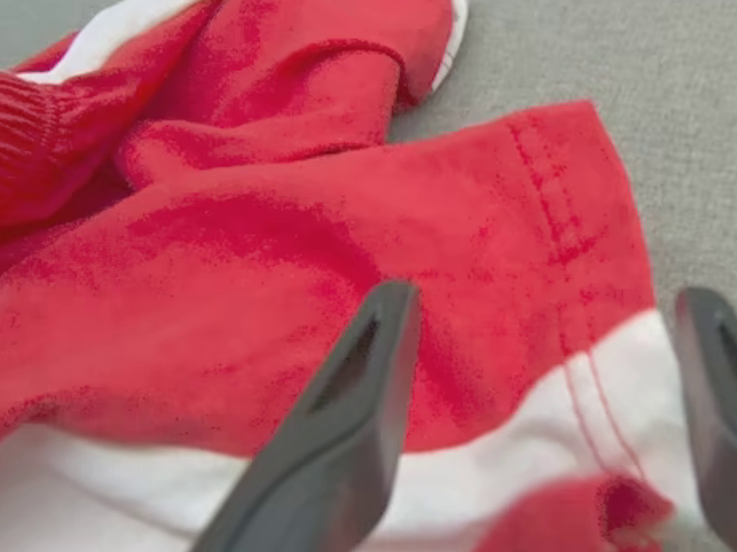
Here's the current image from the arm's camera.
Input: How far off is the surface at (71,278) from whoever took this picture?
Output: Approx. 7.8 inches.
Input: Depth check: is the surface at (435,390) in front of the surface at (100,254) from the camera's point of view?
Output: Yep.
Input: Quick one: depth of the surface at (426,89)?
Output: Approx. 9.9 inches.
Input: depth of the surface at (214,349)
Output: Approx. 6.3 inches.
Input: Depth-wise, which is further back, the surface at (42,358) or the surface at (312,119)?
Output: The surface at (312,119).
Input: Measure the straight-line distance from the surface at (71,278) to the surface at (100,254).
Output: Approx. 0.3 inches.
